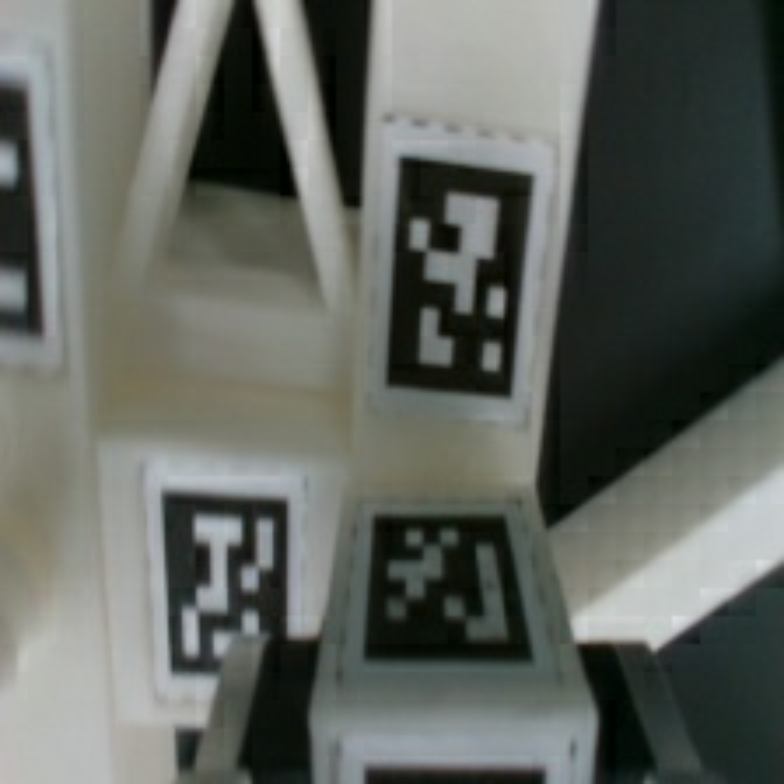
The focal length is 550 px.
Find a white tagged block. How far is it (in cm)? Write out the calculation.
Position in the image: (446, 649)
Edges: (323, 642), (572, 642)
Size in pixels = 572 - 323 = 249 px
Actual size ~ 2.9 cm
Depth = focal length * actual size / size in pixels = 550 * 2.9 / 249 = 6.4 cm
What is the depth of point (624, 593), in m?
0.179
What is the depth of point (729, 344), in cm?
19.4
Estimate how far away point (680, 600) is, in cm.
18.0
